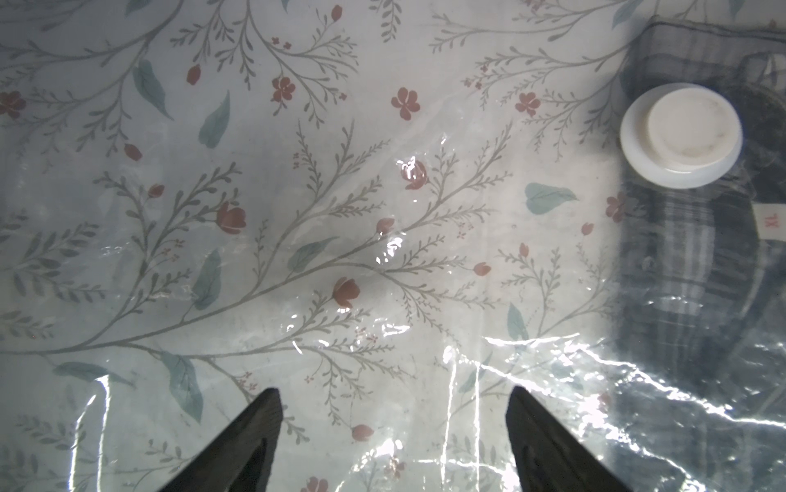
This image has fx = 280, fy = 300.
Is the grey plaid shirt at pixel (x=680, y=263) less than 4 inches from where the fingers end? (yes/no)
No.
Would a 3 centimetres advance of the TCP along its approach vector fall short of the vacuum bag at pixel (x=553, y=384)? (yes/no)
Yes.
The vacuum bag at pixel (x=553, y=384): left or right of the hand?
Right.
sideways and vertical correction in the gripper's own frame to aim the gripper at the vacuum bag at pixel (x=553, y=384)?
Right 3.8 inches, down 2.2 inches.
